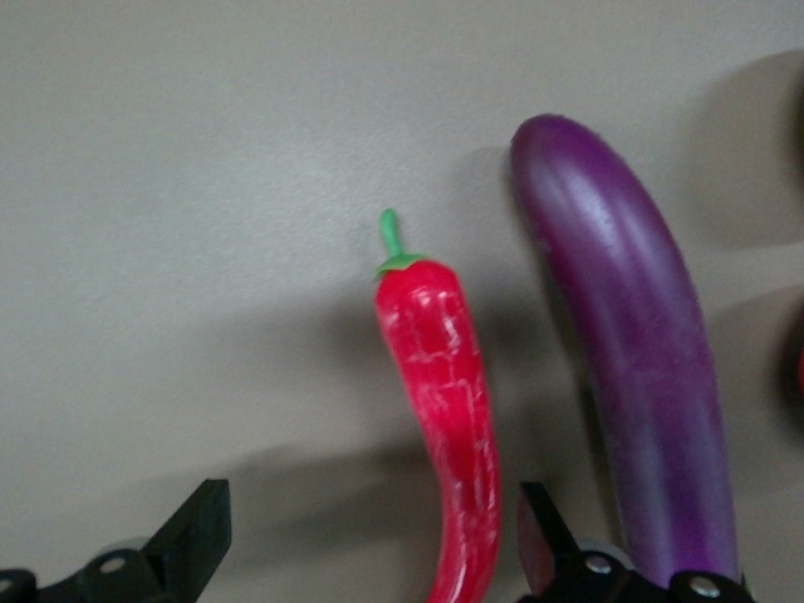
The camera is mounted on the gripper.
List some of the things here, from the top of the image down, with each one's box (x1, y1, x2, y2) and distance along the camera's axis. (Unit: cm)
- purple eggplant: [510, 116, 740, 587], 15.0 cm
- red chili pepper: [376, 210, 501, 603], 15.6 cm

